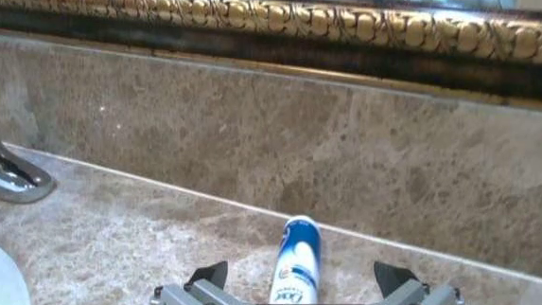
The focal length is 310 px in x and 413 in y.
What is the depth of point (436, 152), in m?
0.289
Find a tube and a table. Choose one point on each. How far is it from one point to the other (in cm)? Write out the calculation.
Tube: pixel (296, 260), depth: about 25.6 cm
Table: pixel (122, 241), depth: about 32.5 cm
Gap in the image plane: about 18.3 cm
Depth gap = 32.5 - 25.6 = 6.9 cm
Straight-line distance = sqrt(gap in the image plane^2 + depth gap^2) = sqrt(18.3^2 + 6.9^2) = 19.6 cm
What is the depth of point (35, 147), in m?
0.450
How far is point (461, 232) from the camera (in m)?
0.305
